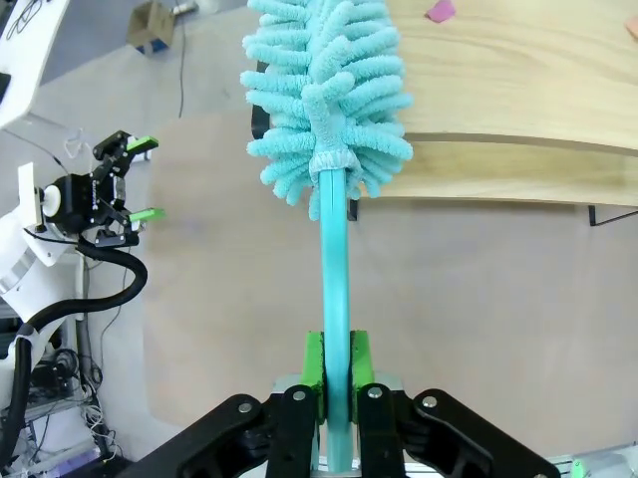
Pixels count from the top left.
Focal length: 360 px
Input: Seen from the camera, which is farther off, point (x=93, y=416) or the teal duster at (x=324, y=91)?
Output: Point (x=93, y=416) is deeper.
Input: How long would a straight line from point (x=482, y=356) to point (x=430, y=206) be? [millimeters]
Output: I'd say 234 millimeters.
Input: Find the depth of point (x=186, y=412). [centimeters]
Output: 64.2 centimeters or so.
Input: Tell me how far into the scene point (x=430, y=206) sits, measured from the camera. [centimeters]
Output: Point (x=430, y=206) sits about 51.2 centimeters away.
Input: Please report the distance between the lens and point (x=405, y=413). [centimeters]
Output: I'd say 9.9 centimeters.
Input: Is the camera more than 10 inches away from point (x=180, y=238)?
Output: Yes.
